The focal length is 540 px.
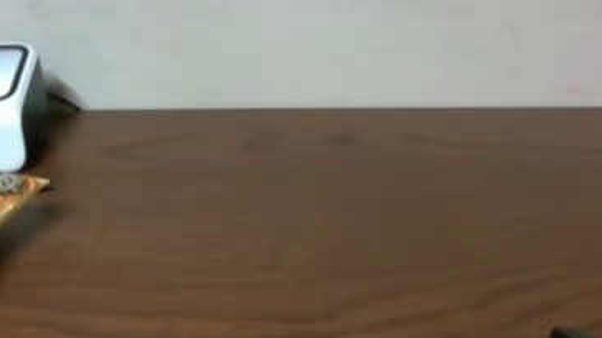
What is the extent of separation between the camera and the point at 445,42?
0.59 m

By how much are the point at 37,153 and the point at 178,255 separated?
8.86 inches

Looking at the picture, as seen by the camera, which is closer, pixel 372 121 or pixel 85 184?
pixel 85 184

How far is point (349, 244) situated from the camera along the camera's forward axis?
0.39 metres

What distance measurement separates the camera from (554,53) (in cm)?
60.6

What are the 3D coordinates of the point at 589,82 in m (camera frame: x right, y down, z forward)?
(0.318, -0.096, 0.625)

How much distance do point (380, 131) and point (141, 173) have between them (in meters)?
0.24

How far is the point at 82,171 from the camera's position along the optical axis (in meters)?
0.47

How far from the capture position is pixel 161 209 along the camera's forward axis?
42.3 cm

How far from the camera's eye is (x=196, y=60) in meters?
0.58

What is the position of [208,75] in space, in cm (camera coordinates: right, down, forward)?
(-10.3, -10.2, 58.7)

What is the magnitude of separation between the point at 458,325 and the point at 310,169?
20.4 centimetres

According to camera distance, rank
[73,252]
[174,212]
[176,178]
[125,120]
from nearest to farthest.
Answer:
[73,252], [174,212], [176,178], [125,120]

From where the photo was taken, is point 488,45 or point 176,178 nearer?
point 176,178

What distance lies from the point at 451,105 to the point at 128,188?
0.37m

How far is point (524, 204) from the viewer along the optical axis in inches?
17.71

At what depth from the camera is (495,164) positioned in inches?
20.01

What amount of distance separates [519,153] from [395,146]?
11.7 centimetres

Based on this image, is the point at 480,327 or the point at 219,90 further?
the point at 219,90

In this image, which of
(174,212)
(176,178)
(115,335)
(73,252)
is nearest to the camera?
(115,335)

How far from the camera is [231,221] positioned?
41.3 centimetres

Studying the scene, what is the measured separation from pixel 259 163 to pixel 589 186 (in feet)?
0.94

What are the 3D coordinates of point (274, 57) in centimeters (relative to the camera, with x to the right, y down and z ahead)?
(-3.0, -12.0, 58.4)
